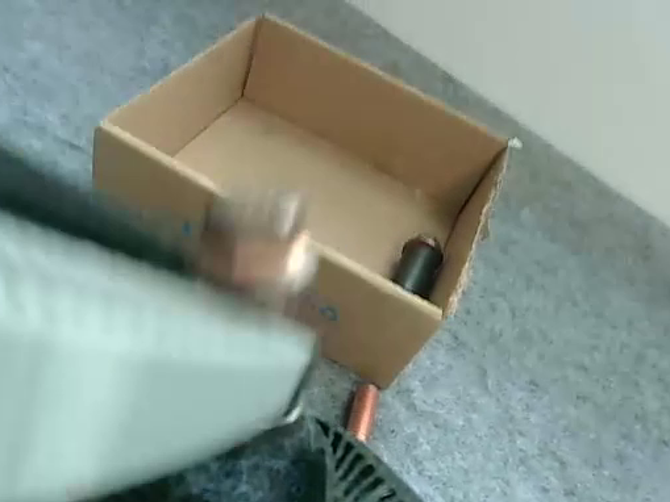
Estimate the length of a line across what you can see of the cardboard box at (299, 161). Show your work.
Real span: about 16.1 cm
Endpoints: (175, 71), (464, 282)
Span in pixels = sqrt((464 - 175)^2 + (282 - 71)^2) = 358 px
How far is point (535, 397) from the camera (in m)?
0.280
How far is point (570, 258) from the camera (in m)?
0.360
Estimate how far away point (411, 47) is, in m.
0.483
